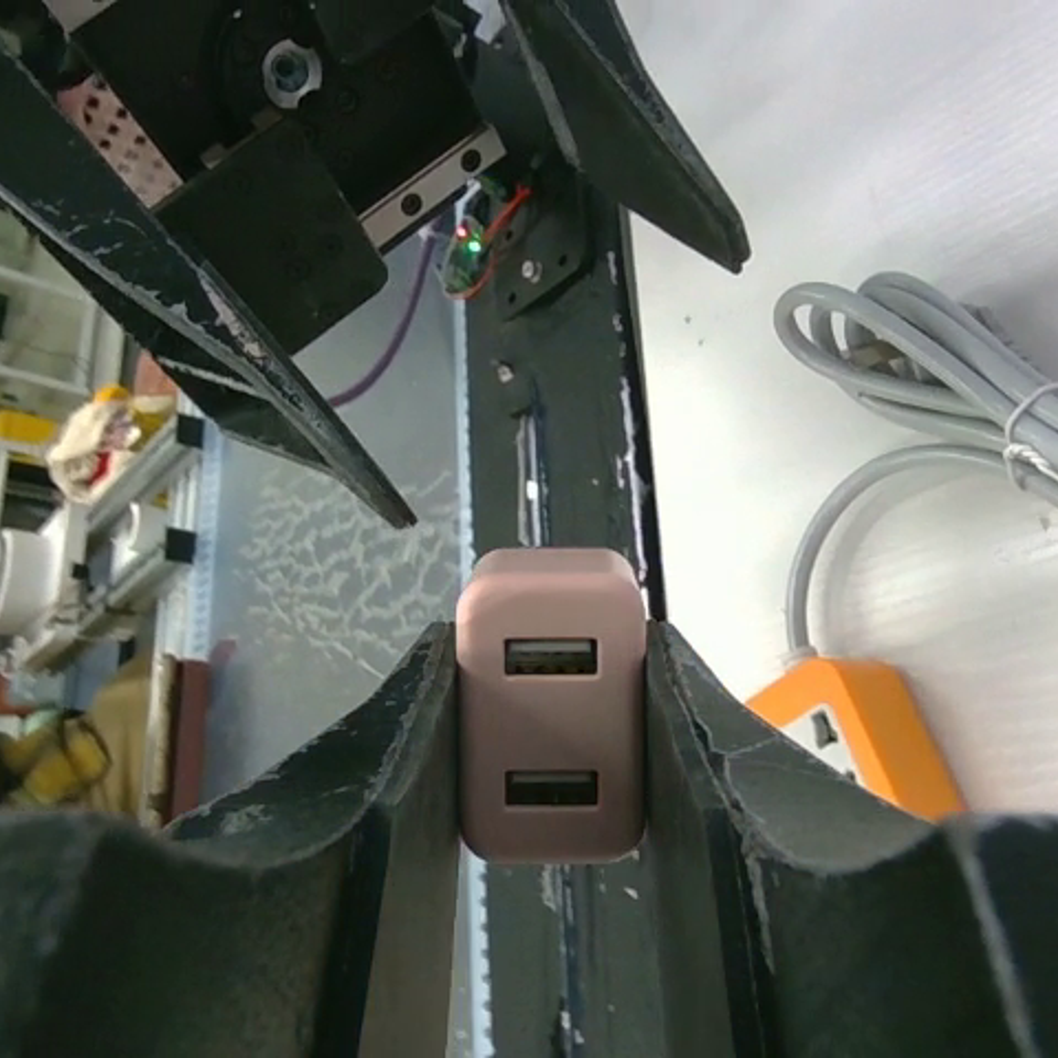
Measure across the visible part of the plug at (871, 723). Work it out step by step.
Physical size ≈ 5.6 cm
Edges: (790, 670), (952, 777)
Size in the image = √((952 − 790)² + (777 − 670)²) = 194 px
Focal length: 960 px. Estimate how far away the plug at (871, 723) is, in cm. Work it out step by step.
Depth = focal length × physical size ÷ size in the image = 960 × 5.6 ÷ 194 = 27.7 cm
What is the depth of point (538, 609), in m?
0.126
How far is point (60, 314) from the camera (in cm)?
439.7
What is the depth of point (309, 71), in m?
0.223
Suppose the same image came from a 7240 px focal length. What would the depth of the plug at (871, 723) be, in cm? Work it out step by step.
Depth = focal length × physical size ÷ size in the image = 7240 × 5.6 ÷ 194 = 209.0 cm
